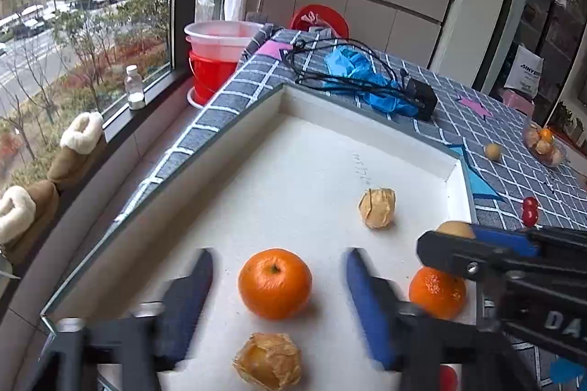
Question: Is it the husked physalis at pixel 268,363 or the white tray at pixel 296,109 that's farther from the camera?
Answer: I think the white tray.

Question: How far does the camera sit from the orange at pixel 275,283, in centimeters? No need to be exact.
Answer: About 12 centimeters.

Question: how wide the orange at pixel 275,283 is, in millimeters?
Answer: About 36 millimeters, judging by the image.

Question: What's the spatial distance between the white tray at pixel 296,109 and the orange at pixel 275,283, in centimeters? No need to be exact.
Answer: Somewhere around 21 centimeters.

